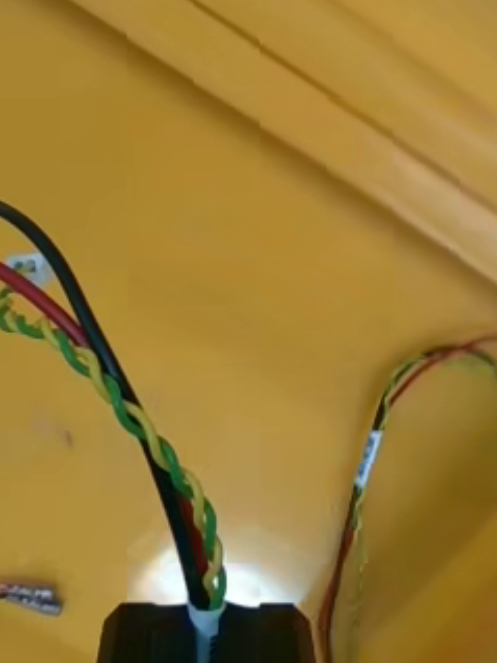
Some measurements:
excess range of the spot at pixel (265,555) relative to the spot at pixel (32,140) = 0.078 m
camera depth of the spot at pixel (458,528) = 0.331 m
distance between the spot at pixel (458,528) and the spot at pixel (356,215) = 0.136 m
depth reading for the spot at pixel (17,404) = 0.298 m
the spot at pixel (265,555) / the spot at pixel (17,404) distance = 0.114 m
